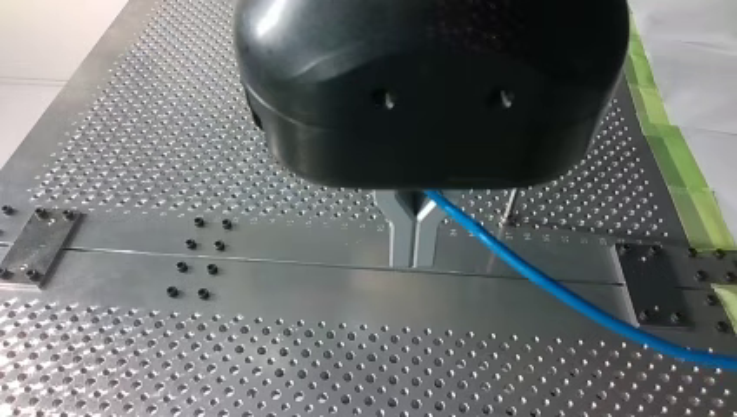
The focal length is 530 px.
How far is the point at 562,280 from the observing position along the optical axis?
53.8 centimetres

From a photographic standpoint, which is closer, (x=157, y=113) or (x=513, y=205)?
(x=513, y=205)

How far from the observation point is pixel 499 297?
522 mm

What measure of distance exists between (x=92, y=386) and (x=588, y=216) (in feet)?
1.715

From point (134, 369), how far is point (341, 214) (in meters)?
0.254

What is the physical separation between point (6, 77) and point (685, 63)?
2.109 meters

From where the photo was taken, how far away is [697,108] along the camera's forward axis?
28.92 inches

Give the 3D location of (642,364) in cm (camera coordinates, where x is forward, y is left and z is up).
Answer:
(47.8, -24.1, -12.5)

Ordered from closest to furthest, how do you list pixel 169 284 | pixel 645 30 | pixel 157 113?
pixel 169 284, pixel 157 113, pixel 645 30

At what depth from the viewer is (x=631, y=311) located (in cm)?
51.1

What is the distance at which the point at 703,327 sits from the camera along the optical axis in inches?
19.84

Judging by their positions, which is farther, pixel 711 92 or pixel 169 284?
pixel 711 92

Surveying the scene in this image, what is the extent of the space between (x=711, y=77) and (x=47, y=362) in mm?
927

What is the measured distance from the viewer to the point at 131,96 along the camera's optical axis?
2.370 feet

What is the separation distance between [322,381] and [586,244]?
12.42 inches

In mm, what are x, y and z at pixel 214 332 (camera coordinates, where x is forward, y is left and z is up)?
(490, 148, -100)

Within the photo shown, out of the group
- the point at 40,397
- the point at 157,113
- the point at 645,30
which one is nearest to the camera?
the point at 40,397

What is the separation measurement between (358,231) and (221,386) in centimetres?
21.0

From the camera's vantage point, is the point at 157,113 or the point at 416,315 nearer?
the point at 416,315

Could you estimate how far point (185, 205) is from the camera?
593mm

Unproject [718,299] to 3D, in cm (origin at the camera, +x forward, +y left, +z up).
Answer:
(52.5, -34.1, -7.4)

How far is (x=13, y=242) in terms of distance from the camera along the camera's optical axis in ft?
1.812

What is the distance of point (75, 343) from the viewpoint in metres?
0.480
